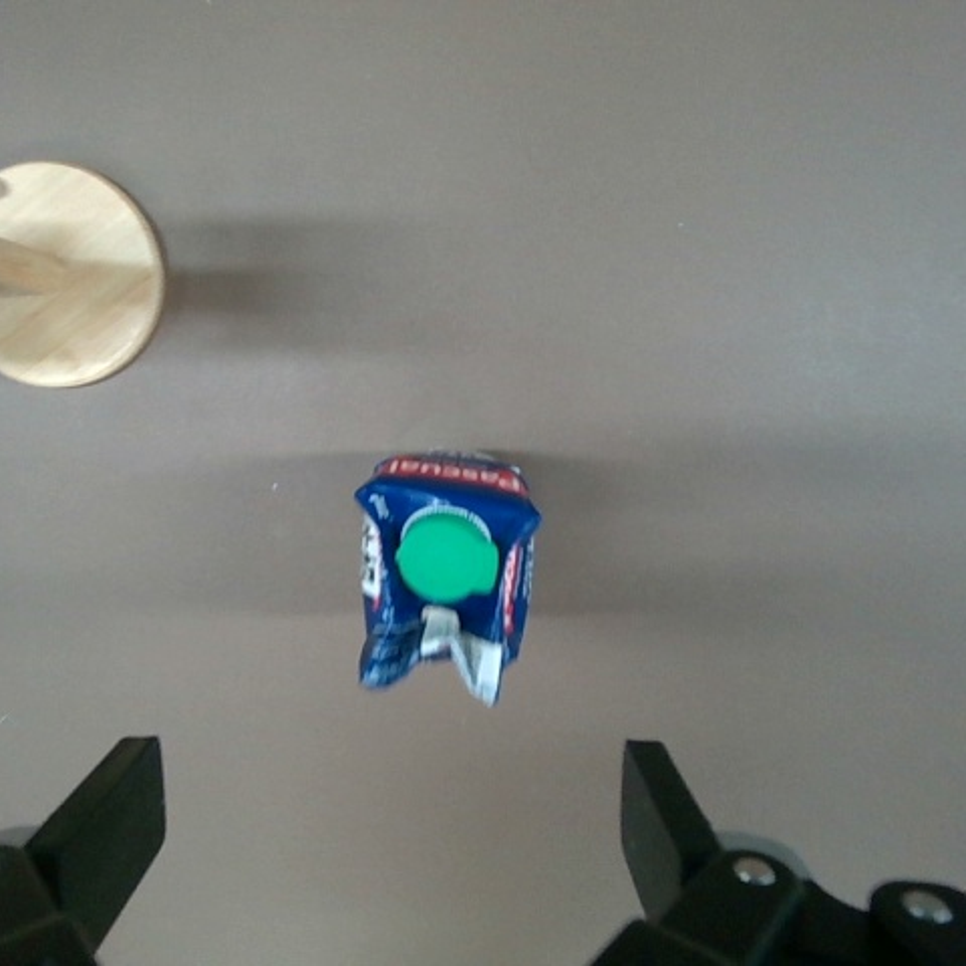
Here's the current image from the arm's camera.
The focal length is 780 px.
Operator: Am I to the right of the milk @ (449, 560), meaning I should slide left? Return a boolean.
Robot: false
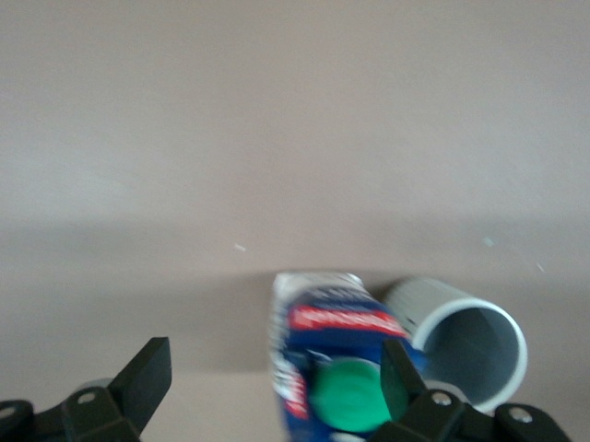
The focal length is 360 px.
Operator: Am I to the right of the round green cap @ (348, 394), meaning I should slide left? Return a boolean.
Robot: false
